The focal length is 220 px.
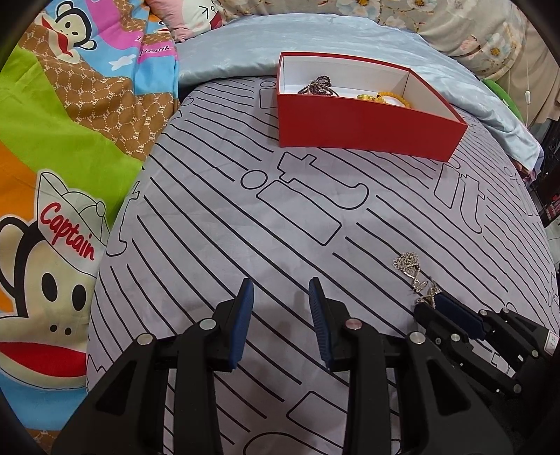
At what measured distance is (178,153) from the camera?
8.98 inches

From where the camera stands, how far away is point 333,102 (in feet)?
0.560

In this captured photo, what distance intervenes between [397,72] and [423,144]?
7.26 inches

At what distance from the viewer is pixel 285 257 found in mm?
165

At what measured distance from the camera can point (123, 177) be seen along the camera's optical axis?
23.1 centimetres

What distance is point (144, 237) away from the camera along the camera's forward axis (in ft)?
0.573

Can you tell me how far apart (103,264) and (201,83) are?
14.43 inches

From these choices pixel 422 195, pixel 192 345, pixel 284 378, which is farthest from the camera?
pixel 422 195

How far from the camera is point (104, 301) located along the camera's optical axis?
0.473 ft

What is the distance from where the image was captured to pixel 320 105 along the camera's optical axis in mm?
175

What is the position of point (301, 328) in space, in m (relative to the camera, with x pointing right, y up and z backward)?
(0.015, -0.071, -0.140)

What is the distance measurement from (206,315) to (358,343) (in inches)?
4.60

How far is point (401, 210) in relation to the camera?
182 mm

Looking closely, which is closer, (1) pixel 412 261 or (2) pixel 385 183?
(1) pixel 412 261

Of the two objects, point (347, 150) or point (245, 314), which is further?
point (347, 150)

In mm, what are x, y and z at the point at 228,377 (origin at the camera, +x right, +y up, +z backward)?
(-37, -106, -123)

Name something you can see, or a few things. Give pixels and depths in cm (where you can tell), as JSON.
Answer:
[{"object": "yellow bead bracelet", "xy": [380, 95]}, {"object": "red box", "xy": [368, 122], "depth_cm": 18.6}, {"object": "dark bead bracelet", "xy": [318, 85]}, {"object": "bright cartoon monkey blanket", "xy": [63, 157]}, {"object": "pale blue quilt", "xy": [315, 35]}]

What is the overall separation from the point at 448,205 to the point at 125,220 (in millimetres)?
350
